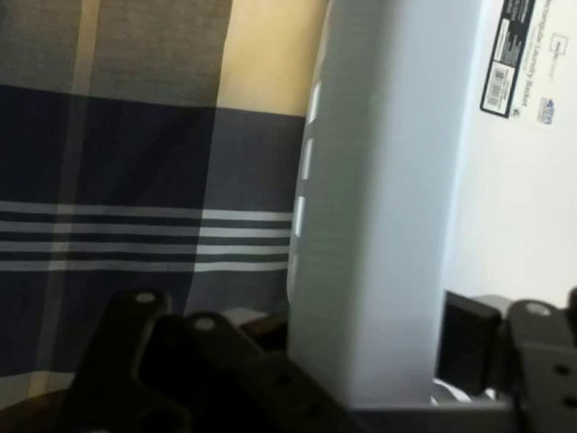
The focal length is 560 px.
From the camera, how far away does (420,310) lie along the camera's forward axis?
0.12 meters

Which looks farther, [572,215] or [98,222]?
[572,215]

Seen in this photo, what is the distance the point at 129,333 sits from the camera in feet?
0.38

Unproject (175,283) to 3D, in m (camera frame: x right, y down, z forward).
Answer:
(-0.069, 0.041, 0.337)

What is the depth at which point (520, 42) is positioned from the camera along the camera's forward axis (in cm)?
37.8

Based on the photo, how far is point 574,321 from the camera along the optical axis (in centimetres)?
12.7

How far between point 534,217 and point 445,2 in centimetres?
31.5

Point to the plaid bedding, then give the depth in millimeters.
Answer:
(59, 146), 309 millimeters

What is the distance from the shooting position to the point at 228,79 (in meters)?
0.34

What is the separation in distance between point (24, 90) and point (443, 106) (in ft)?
0.86

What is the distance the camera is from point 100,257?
0.32m

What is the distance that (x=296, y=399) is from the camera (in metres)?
0.09

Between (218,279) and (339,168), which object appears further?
(218,279)

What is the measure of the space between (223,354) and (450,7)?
0.08m

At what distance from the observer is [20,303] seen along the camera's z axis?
12.26 inches

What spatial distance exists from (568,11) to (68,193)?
0.35 metres

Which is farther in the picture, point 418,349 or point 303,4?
point 303,4

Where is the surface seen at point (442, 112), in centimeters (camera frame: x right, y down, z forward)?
(3.1, -2.1, 11.4)
